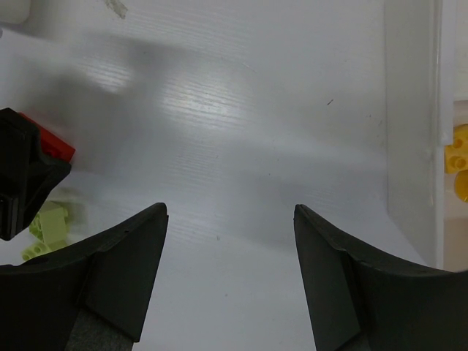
Operator: A gripper sweeps horizontally across the image from the right edge to the left edge. Which does it pass first, the yellow lego at <455, 151> or the light green lego at <49, 227>?
Robot: the yellow lego
Operator: Sweeping a vertical line from the image's left edge toward its right, would it reach the light green lego at <49, 227> before the yellow lego at <455, 151>?
Robot: yes
